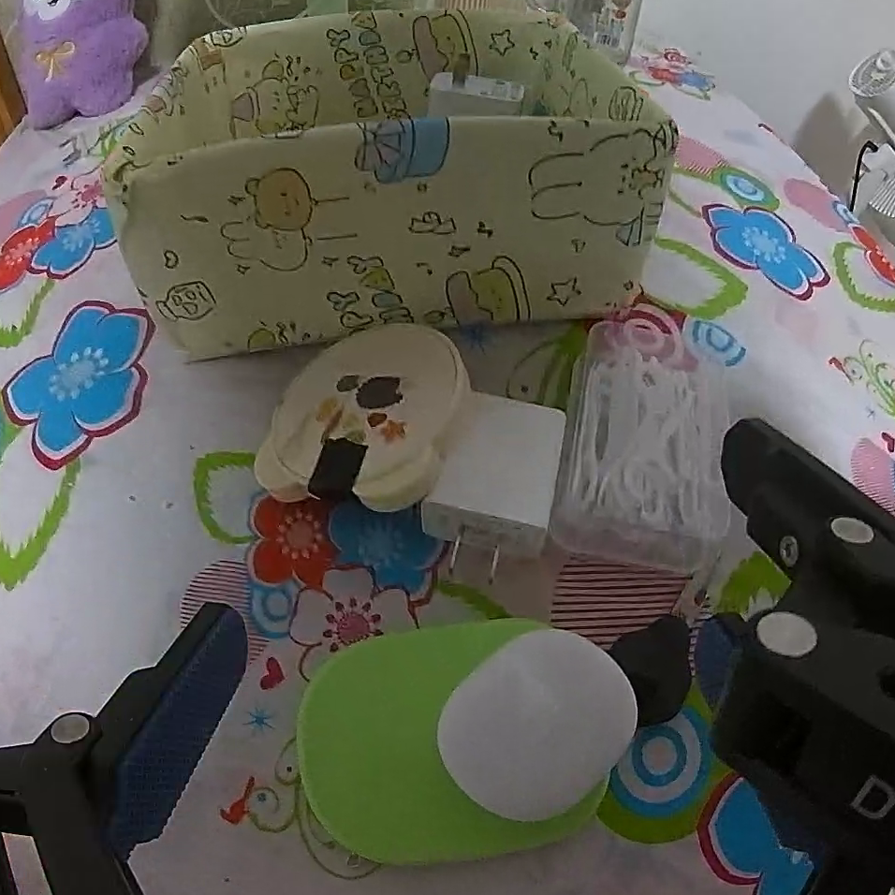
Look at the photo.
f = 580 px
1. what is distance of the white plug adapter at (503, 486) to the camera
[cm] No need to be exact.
18
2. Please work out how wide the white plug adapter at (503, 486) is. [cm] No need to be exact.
4
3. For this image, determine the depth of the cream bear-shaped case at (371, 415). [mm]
189
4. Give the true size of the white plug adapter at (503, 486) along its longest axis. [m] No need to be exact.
0.05
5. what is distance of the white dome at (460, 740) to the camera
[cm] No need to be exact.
14
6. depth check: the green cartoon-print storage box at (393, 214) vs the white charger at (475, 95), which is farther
white charger
